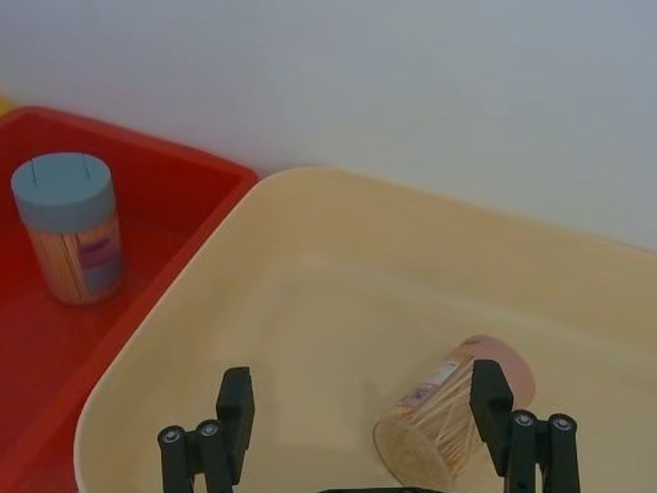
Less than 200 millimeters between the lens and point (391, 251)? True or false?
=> false
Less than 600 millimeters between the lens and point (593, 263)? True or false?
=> true
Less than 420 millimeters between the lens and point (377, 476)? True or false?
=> true
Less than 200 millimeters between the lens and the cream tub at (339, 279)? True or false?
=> false
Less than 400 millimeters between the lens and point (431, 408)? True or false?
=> true
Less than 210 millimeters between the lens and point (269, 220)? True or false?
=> false
